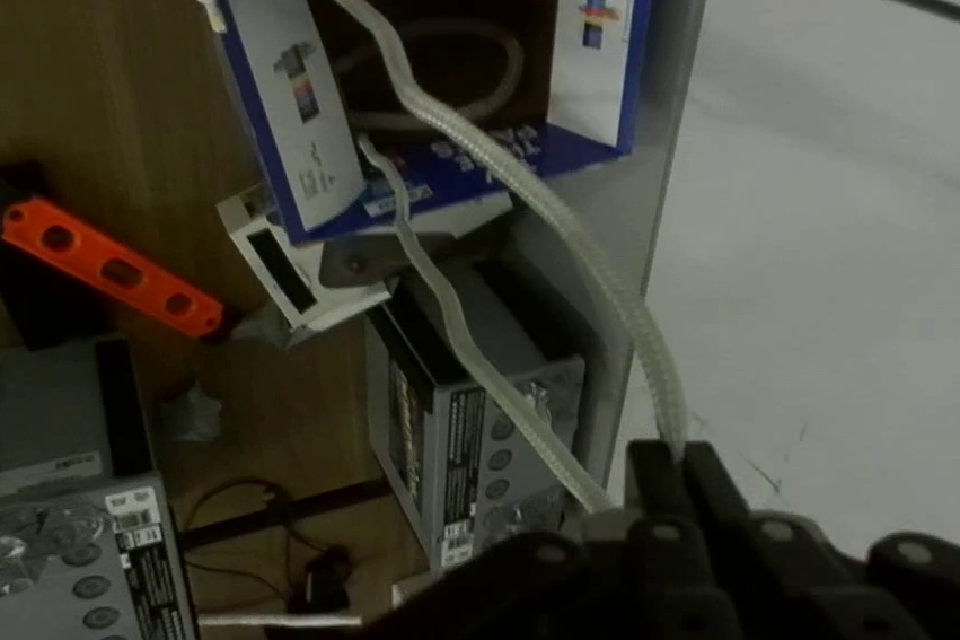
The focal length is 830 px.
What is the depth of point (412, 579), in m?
1.118
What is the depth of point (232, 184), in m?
0.711
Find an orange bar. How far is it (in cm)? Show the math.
Pixel: (46, 229)
Edge pixels: (6, 210), (220, 323)
Span in pixels = √((220 − 6)² + (323 − 210)²) = 242 px
Real span ≈ 19.0 cm
Distance = focal length × real span / span in pixels = 830 × 19.0 / 242 = 65.2 cm
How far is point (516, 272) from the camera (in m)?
0.838
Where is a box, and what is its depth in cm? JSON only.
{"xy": [578, 12], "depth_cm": 55.3}
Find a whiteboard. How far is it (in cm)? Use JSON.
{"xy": [949, 266], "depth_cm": 41.5}
